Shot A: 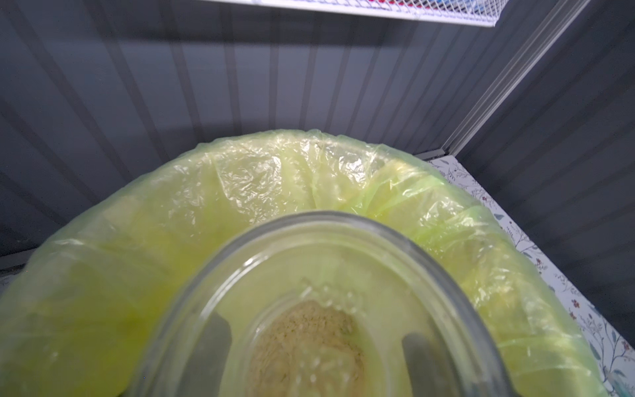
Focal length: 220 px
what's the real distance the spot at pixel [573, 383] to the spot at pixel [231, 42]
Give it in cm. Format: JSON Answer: {"value_cm": 38.2}
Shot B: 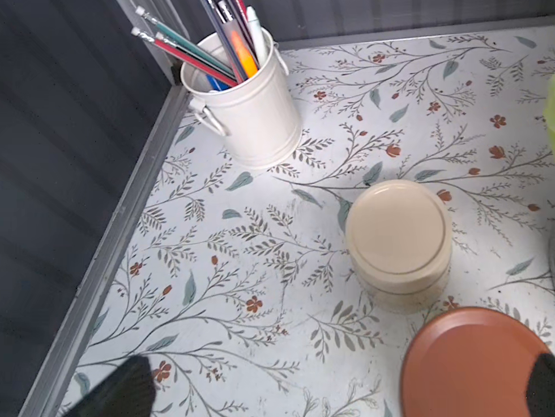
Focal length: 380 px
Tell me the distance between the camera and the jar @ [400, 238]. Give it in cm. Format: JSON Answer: {"value_cm": 27.1}
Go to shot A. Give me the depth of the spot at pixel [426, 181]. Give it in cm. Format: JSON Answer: {"value_cm": 16.9}
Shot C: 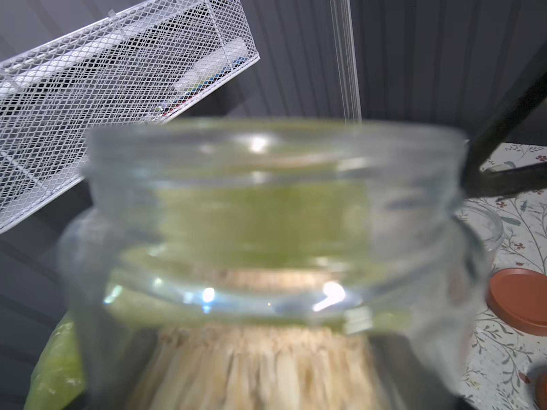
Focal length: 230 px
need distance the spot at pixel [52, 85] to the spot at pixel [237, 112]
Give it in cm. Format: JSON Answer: {"value_cm": 30.1}
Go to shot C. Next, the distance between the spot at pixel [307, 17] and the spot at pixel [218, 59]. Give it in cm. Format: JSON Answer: {"value_cm": 34.9}
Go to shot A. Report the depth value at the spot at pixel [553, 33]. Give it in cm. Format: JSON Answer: {"value_cm": 46.9}
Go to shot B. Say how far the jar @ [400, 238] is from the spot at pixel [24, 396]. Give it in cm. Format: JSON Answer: {"value_cm": 40.4}
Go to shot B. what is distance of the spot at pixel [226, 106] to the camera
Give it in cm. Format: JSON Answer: {"value_cm": 36.0}
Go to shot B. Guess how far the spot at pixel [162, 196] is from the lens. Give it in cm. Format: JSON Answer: {"value_cm": 46.3}
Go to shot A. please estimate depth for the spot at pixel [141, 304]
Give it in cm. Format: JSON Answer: {"value_cm": 12.4}
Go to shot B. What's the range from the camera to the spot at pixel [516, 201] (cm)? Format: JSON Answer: {"value_cm": 32.5}
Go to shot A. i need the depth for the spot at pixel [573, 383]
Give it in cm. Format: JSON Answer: {"value_cm": 11.3}
